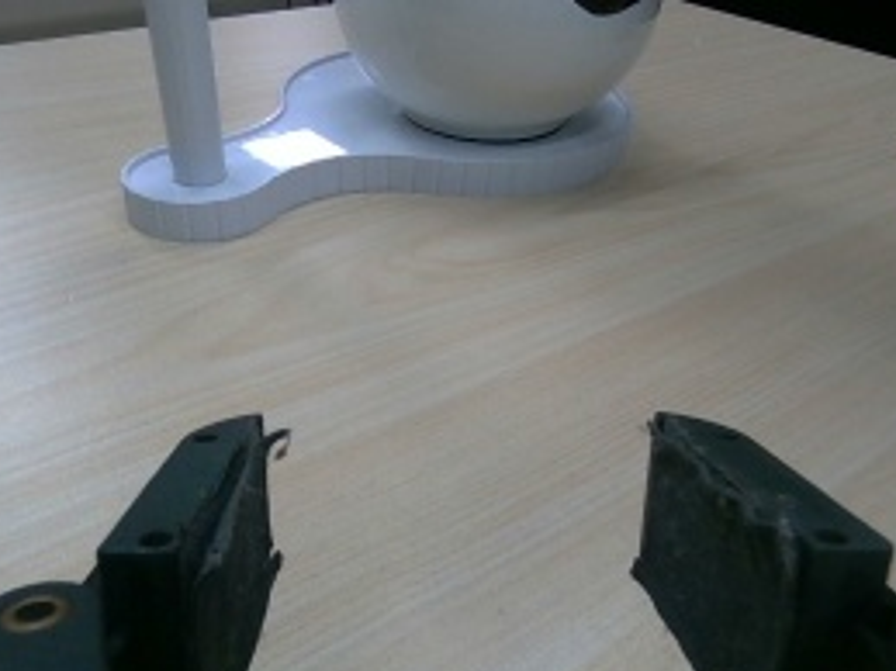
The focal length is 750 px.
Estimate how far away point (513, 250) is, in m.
0.274
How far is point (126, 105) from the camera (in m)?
0.371
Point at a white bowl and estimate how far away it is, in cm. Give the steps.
Pixel: (489, 67)
Opposite edges: (364, 70), (624, 70)
Apparent size = 624 - 364 = 260 px
Real size ≈ 10.2 cm
Depth = focal length · real size / apparent size = 750 · 10.2 / 260 = 29.4 cm
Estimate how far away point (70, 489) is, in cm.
17.6
